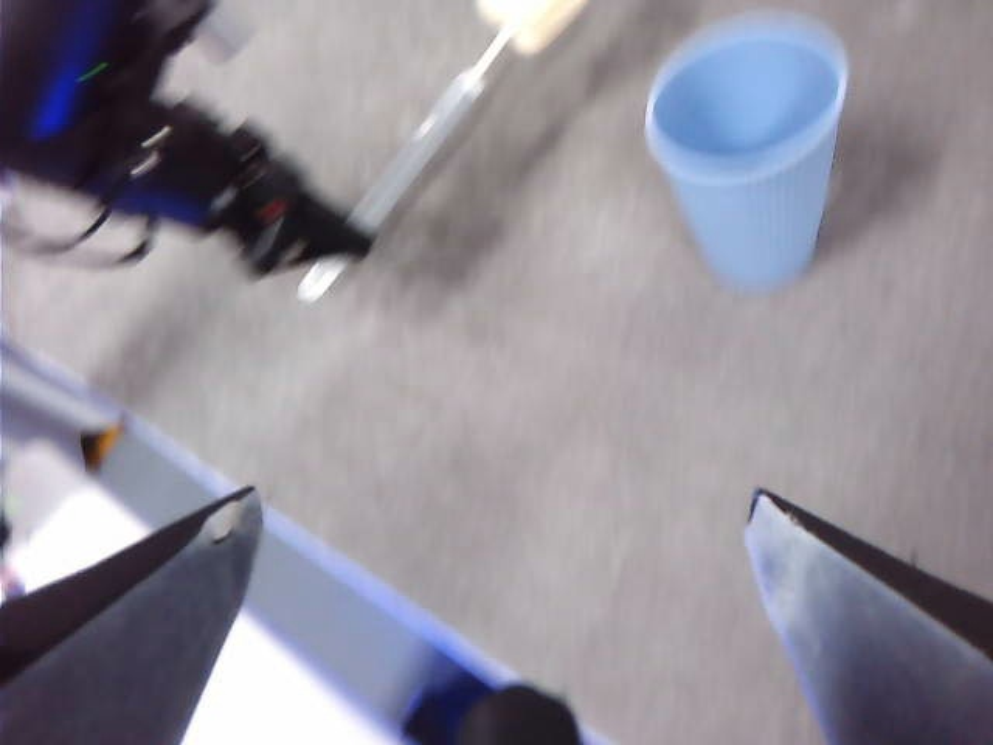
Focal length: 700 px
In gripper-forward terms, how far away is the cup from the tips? Looking down the gripper's axis, the fingertips are behind the cup by 24.4 cm.
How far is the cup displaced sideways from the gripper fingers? Centering the tool tip on the cup calls for a sideways translation of 11.4 cm right.
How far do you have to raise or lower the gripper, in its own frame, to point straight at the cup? On the wrist cam picture, the cup is away from where the fingers aim, vertically, by 7.1 cm up.
